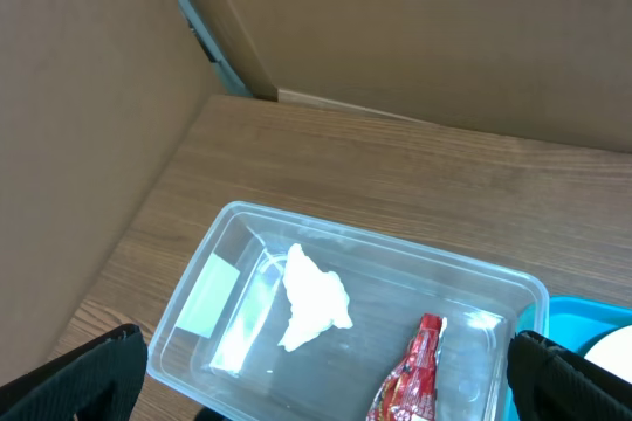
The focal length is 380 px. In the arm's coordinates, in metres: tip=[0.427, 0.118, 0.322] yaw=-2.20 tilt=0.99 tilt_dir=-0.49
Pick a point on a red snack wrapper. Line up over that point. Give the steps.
Red snack wrapper: at (404, 402)
Where the gripper would land: (394, 405)
Offset right in the picture: about 0.009 m
Offset up in the picture: about 0.001 m
Picture right, in the arm's axes = (cos(yaw), sin(yaw)) = (cos(-2.20), sin(-2.20)) = (-0.589, -0.808)
Picture up, in the arm's axes = (-sin(yaw), cos(yaw)) = (0.808, -0.589)
Move = offset right * picture right + offset up * picture up = 0.009 * (-0.589, -0.808) + 0.001 * (0.808, -0.589) = (-0.004, -0.008) m
Target = tip + move = (0.427, 0.118) + (-0.004, -0.008) = (0.423, 0.110) m
Length of the move = sqrt((-0.004)^2 + (-0.008)^2) = 0.009 m
Lined up before moving (within 0.02 m)? 0.009 < 0.02, so yes
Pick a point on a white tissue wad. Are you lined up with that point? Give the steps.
White tissue wad: at (316, 292)
Where the gripper would land: (394, 405)
Offset right in the picture: about -0.070 m
Offset up in the picture: about 0.103 m
Picture right, in the arm's axes = (cos(yaw), sin(yaw)) = (cos(-2.20), sin(-2.20)) = (-0.589, -0.808)
Picture up, in the arm's axes = (-sin(yaw), cos(yaw)) = (0.808, -0.589)
Move = offset right * picture right + offset up * picture up = -0.070 * (-0.589, -0.808) + 0.103 * (0.808, -0.589) = (0.124, -0.004) m
Target = tip + move = (0.427, 0.118) + (0.124, -0.004) = (0.551, 0.114) m
Length of the move = sqrt(0.124^2 + (-0.004)^2) = 0.124 m
Lined up (within 0.02 m)? 0.124 >= 0.02, so no
